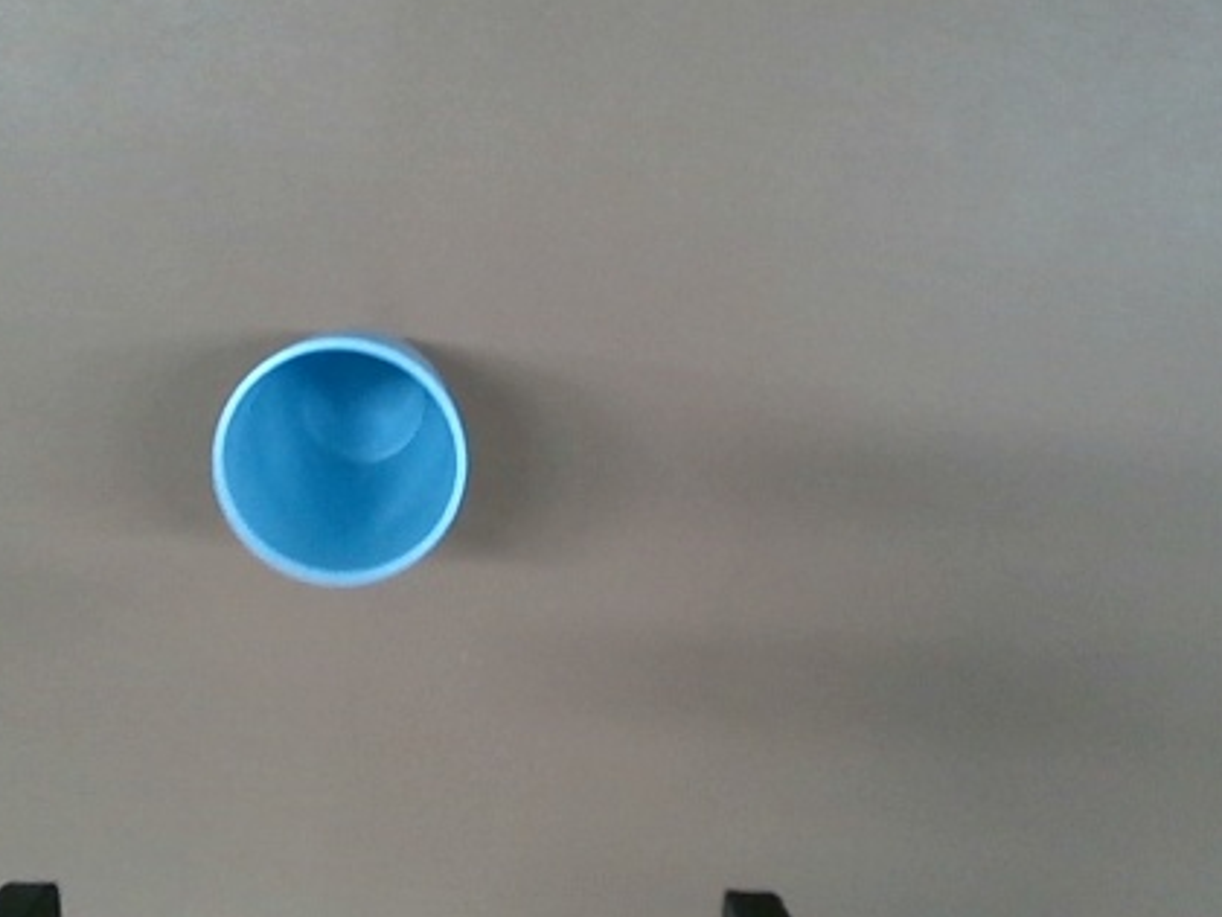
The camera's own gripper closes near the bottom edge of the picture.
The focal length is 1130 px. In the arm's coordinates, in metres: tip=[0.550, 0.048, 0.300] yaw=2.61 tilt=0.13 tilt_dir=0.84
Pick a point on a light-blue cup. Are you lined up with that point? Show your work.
Light-blue cup: pixel (341, 443)
Going straight down, the gripper lands at: (451, 537)
Gap right in the picture ≈ -0.048 m
Gap up in the picture ≈ 0.011 m
Picture right, in the arm's axes = (cos(yaw), sin(yaw)) = (cos(2.61), sin(2.61)) = (-0.862, 0.507)
Picture up, in the arm's axes = (-sin(yaw), cos(yaw)) = (-0.507, -0.862)
Move = gap right * picture right + gap up * picture up = -0.048 * (-0.862, 0.507) + 0.011 * (-0.507, -0.862) = (0.036, -0.034) m
Target = tip + move = (0.550, 0.048) + (0.036, -0.034) = (0.586, 0.014) m
Length of the move = sqrt(0.036^2 + (-0.034)^2) = 0.050 m
Lined up (within 0.02 m)? 0.050 >= 0.02, so no
